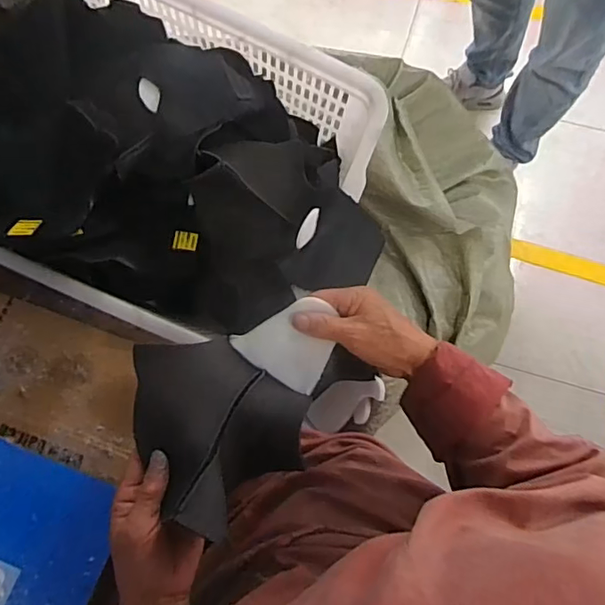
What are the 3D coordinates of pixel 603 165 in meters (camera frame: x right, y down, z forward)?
(0.830, -0.379, 1.446)

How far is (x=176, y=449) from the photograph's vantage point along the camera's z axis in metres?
0.449

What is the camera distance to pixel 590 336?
4.178ft

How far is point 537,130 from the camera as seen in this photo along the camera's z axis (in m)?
1.211

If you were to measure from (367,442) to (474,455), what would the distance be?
0.602 feet

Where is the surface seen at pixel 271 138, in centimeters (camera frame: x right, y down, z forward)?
(-3.9, -20.9, 66.9)

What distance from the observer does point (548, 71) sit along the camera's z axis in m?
1.039

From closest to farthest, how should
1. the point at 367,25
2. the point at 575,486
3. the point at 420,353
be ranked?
the point at 575,486 → the point at 420,353 → the point at 367,25

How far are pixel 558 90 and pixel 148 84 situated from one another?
0.865 metres

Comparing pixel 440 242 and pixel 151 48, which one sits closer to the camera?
pixel 151 48

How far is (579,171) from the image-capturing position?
1448 millimetres

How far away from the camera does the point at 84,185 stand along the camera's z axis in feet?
2.047

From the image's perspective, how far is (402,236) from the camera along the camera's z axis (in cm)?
83.1

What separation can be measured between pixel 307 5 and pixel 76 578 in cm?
166.2

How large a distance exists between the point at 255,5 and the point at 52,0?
113.8 centimetres

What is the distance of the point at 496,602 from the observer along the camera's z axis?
9.87 inches

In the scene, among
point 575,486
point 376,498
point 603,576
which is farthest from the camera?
point 376,498

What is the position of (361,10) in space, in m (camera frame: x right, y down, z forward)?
(0.185, -0.916, 1.644)

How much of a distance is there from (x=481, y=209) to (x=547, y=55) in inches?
14.95

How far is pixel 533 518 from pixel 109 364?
18.24 inches

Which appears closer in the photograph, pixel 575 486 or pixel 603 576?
pixel 603 576

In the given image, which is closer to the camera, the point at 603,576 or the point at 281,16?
the point at 603,576

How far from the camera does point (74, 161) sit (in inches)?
24.80
